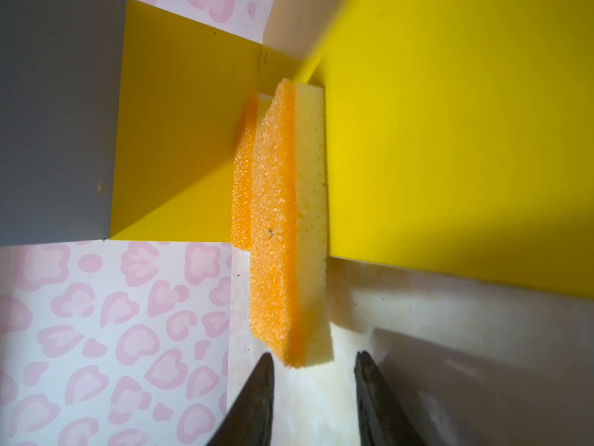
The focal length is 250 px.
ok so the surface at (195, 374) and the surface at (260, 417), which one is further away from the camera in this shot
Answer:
the surface at (195, 374)
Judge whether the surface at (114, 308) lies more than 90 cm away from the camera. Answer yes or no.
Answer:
no
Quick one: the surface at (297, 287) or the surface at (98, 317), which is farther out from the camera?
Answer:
the surface at (98, 317)
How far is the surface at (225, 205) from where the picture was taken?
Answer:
about 25.6 cm
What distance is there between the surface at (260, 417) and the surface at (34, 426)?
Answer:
about 64.2 cm
